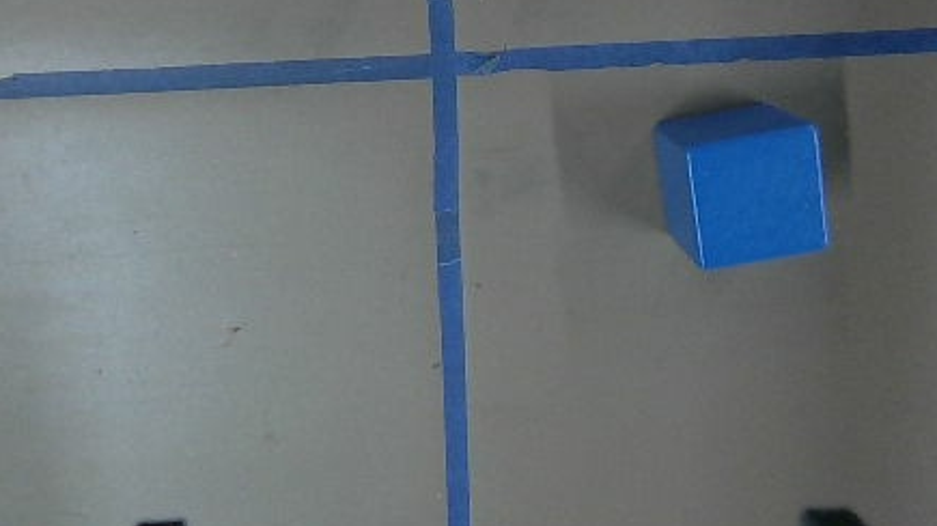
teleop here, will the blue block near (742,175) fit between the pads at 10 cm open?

Yes.

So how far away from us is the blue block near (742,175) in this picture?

Maybe 36.6 cm.

